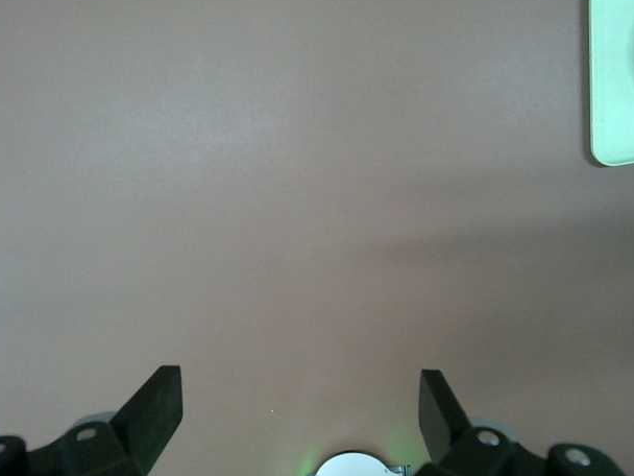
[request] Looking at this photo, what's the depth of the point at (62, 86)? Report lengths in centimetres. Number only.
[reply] 61.5
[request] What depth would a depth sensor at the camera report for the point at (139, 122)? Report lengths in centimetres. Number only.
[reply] 62.2
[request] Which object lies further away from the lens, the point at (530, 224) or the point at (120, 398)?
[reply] point at (120, 398)
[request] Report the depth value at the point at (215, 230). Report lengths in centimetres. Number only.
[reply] 65.2
